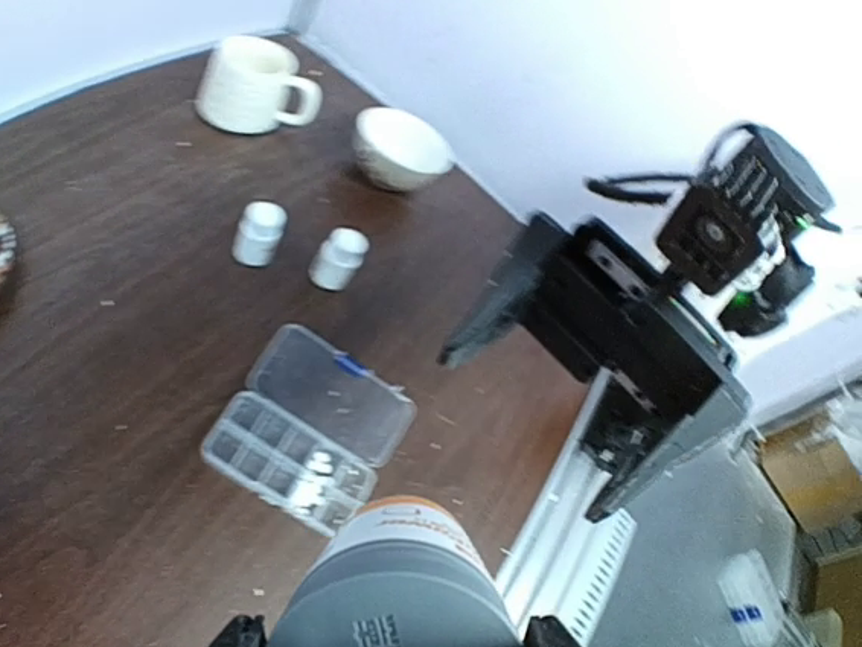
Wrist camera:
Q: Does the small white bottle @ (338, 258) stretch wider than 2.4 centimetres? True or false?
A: True
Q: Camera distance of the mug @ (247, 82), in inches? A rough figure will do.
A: Close to 19 inches.
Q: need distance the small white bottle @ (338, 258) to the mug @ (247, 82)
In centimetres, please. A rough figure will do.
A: I'd say 24 centimetres.
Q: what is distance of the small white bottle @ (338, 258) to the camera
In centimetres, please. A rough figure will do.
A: 46 centimetres or so.
